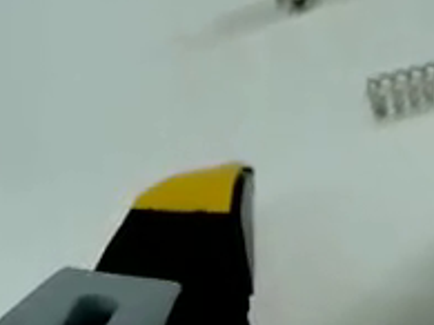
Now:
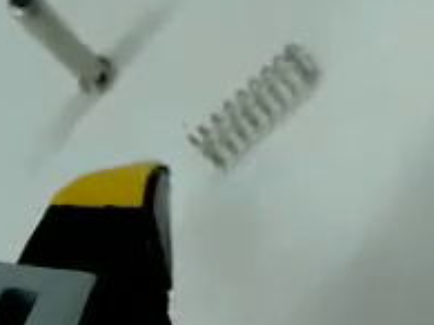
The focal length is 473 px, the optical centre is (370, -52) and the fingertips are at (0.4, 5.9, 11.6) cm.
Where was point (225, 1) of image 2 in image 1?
out of view
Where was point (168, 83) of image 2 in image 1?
[363, 32]
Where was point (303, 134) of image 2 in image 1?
out of view
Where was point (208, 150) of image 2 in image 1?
[377, 100]
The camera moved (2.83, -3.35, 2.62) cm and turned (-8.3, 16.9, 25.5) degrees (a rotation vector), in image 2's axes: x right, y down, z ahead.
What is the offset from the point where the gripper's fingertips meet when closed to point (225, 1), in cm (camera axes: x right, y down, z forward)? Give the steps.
Match in image 1: out of view, so can't triangulate
Estimated depth ~ 18.7 cm
Right of the camera ~ -5.9 cm
Down from the camera ~ 2.1 cm
From the fingertips = (right, down, depth) - fingertips = (-5.9, 2.1, 18.7) - (0.4, 5.9, 11.6) = (-6.3, -3.8, 7.1) cm
Between the fingers? no
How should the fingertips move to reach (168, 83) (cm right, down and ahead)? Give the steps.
Match in image 1: (363, 32)
Lens distortion: too large to triangulate
Estimated depth ~ 16.3 cm
Right of the camera ~ -7.7 cm
Down from the camera ~ 5.1 cm
From the fingertips = (right, down, depth) - fingertips = (-7.7, 5.1, 16.3) - (0.4, 5.9, 11.6) = (-8.1, -0.8, 4.7) cm
Between the fingers? no
